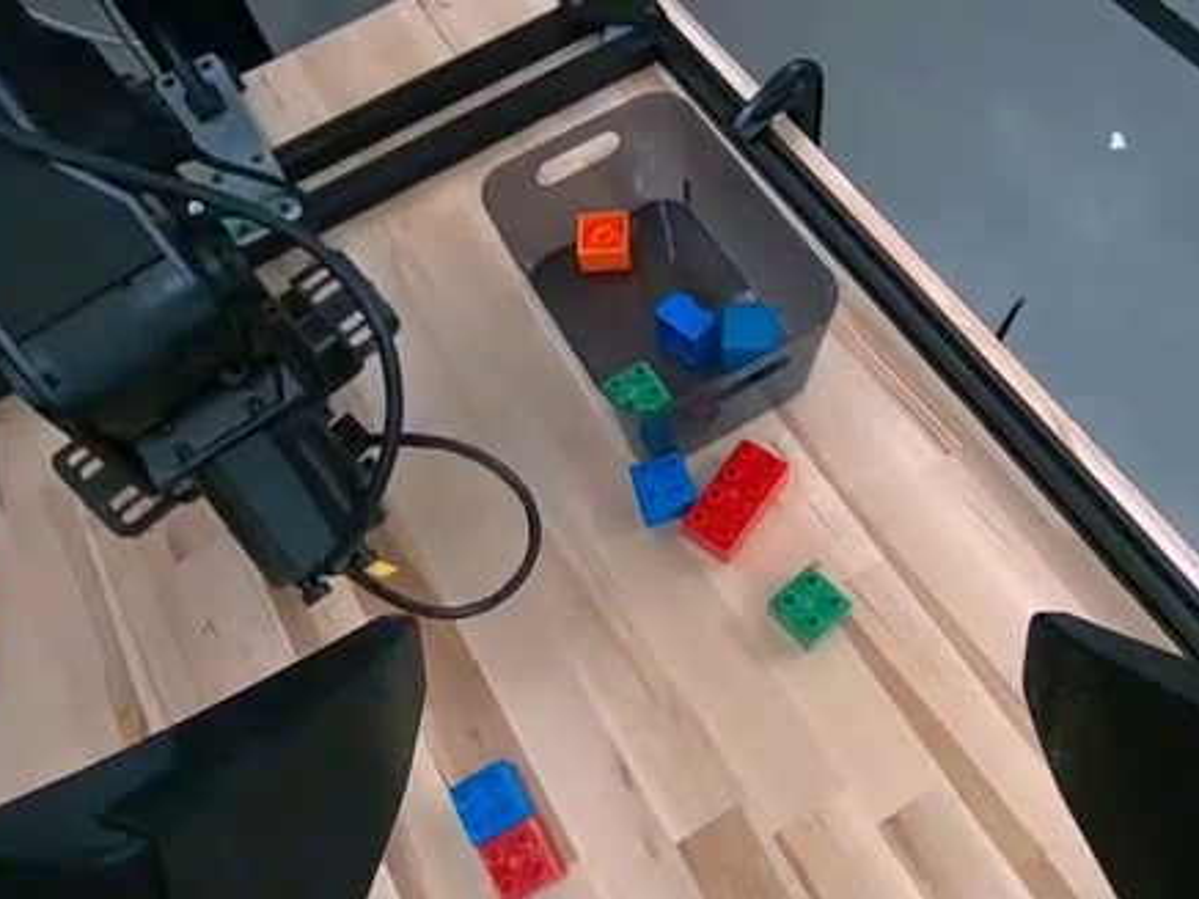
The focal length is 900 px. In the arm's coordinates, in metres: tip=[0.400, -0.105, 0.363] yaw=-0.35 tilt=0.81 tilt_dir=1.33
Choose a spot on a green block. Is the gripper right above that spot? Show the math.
Green block: at (807, 606)
Spot straight below the gripper: (756, 857)
Gap right in the image ≈ 0.033 m
Gap up in the image ≈ 0.122 m
Image right, in the arm's axes = (cos(yaw), sin(yaw)) = (cos(-0.35), sin(-0.35)) = (0.939, -0.343)
Image up, in the arm's axes = (-sin(yaw), cos(yaw)) = (0.343, 0.939)
Move = gap right × image right + gap up × image up = 0.033 × (0.939, -0.343) + 0.122 × (0.343, 0.939) = (0.073, 0.103) m
Goal = tip + move = (0.400, -0.105) + (0.073, 0.103) = (0.473, -0.002) m
Length of the move = √(0.073² + 0.103²) = 0.126 m
Lined up (within 0.02 m)? 0.126 ≥ 0.02, so no
